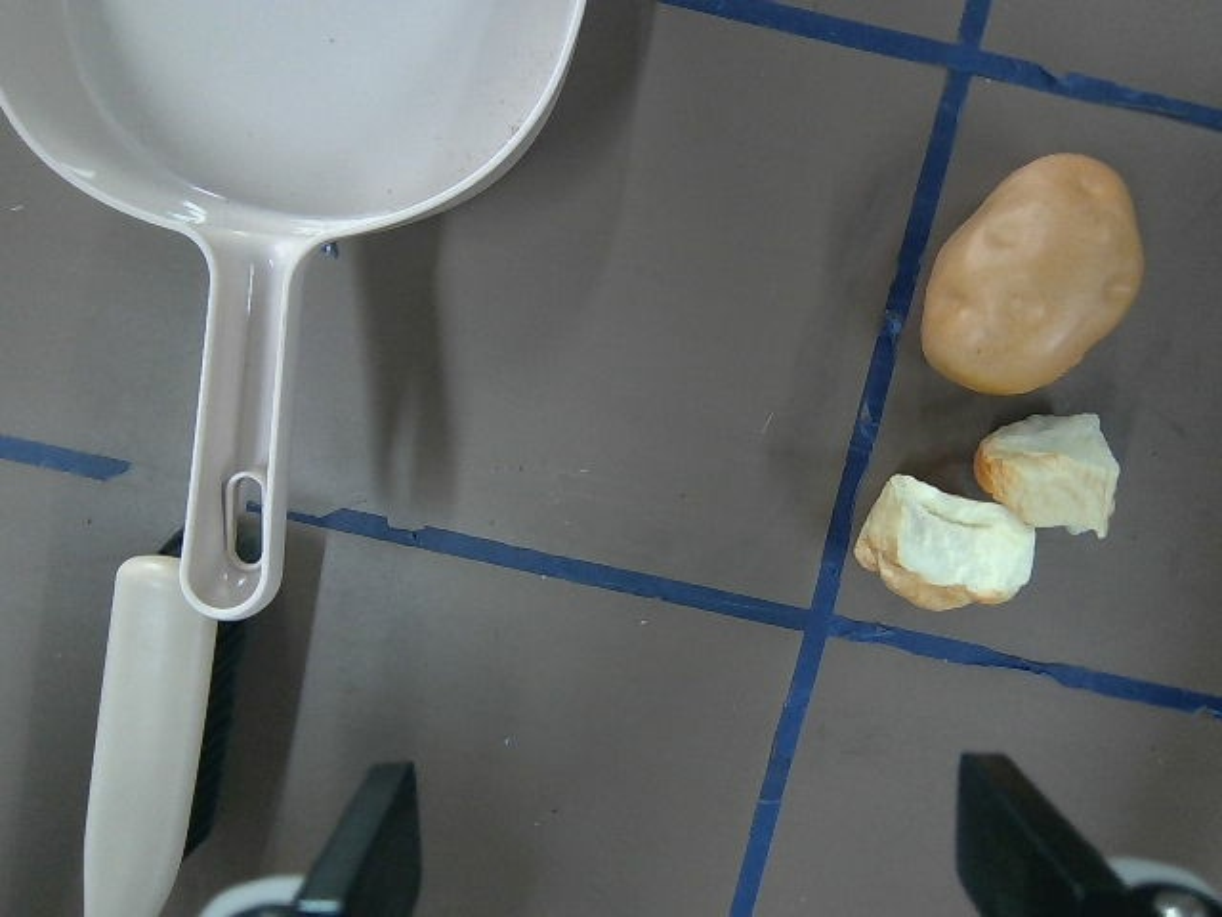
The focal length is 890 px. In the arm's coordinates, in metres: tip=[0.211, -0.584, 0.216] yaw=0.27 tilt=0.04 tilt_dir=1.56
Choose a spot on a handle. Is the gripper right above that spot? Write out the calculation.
Handle: pixel (239, 459)
Where the gripper would land: (641, 564)
Offset right in the image ≈ -0.134 m
Offset up in the image ≈ 0.054 m
Image right, in the arm's axes = (cos(yaw), sin(yaw)) = (cos(0.27), sin(0.27)) = (0.964, 0.267)
Image up, in the arm's axes = (-sin(yaw), cos(yaw)) = (-0.267, 0.964)
Move = offset right × image right + offset up × image up = -0.134 × (0.964, 0.267) + 0.054 × (-0.267, 0.964) = (-0.144, 0.016) m
Goal = tip + move = (0.211, -0.584) + (-0.144, 0.016) = (0.067, -0.568) m
Length of the move = √((-0.144)² + 0.016²) = 0.145 m
Lined up (within 0.02 m)? 0.145 ≥ 0.02, so no
